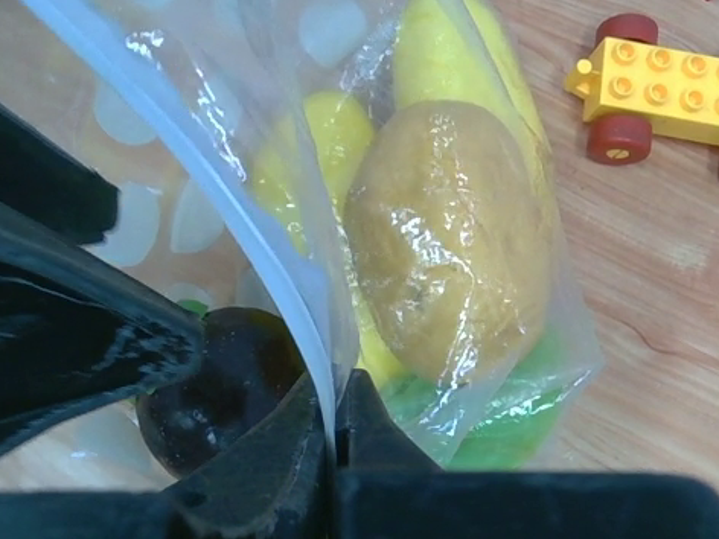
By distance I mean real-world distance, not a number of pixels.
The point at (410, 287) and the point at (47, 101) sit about 8.2 in from each other.
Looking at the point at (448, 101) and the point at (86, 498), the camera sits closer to the point at (86, 498).
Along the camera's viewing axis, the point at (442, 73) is 8.0 in out.
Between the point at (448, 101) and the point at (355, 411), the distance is 4.4 in.
